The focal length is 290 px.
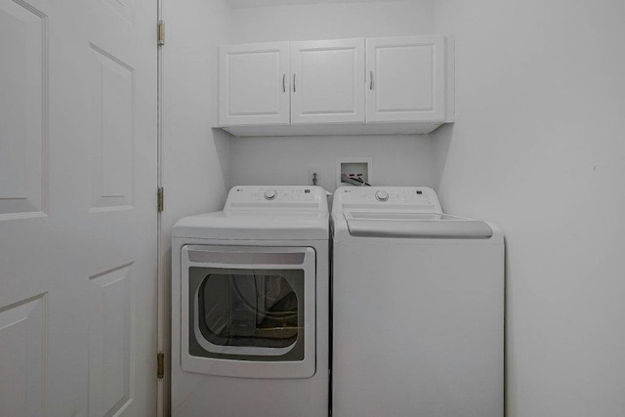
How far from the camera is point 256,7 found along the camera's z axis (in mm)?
2117

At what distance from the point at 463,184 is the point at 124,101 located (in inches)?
64.7

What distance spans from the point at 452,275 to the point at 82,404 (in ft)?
4.57

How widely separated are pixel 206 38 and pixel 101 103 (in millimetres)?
1014

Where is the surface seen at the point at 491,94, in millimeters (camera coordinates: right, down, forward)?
(796, -508, 1275)

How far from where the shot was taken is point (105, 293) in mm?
1021

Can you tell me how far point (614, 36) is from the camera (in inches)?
28.5

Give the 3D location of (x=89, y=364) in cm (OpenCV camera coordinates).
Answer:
(-74, 52, 95)

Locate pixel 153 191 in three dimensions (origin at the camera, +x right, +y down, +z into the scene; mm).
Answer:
(-705, -74, 1275)

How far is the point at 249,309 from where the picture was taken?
53.1 inches

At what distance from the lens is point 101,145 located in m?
0.99

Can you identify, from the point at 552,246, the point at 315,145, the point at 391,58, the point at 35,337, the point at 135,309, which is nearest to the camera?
the point at 35,337

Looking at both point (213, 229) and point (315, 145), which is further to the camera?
point (315, 145)

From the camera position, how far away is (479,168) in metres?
1.39

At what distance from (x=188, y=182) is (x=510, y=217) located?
154 centimetres

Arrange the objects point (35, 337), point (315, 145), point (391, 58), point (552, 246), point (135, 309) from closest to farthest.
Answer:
point (35, 337)
point (552, 246)
point (135, 309)
point (391, 58)
point (315, 145)

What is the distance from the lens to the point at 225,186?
212cm

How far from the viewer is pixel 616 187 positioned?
0.72 meters

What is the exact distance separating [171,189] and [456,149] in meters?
1.56

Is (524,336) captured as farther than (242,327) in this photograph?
No

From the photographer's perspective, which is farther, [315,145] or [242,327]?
[315,145]

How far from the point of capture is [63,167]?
0.85m

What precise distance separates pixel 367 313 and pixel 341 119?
1.15 metres
